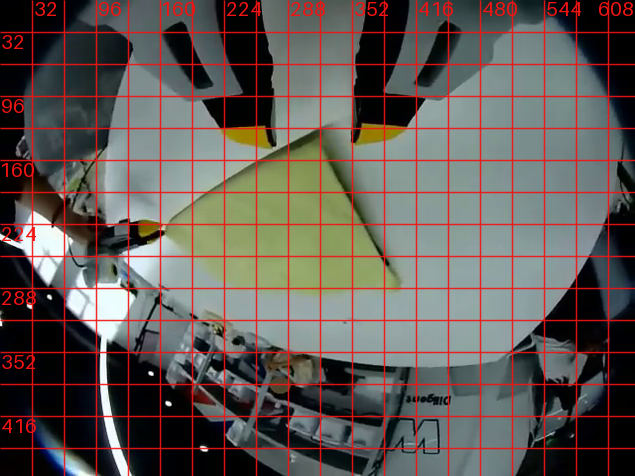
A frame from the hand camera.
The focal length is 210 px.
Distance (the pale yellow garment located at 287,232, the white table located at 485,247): 0.22 meters
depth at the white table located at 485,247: 0.17 meters
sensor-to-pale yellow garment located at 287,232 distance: 0.24 meters
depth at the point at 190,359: 3.25 meters
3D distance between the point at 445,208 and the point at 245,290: 0.44 meters
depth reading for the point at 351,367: 1.81 meters
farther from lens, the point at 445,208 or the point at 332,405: the point at 332,405
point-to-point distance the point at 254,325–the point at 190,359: 3.94 meters
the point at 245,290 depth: 0.47 meters
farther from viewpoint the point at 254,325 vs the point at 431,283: the point at 254,325
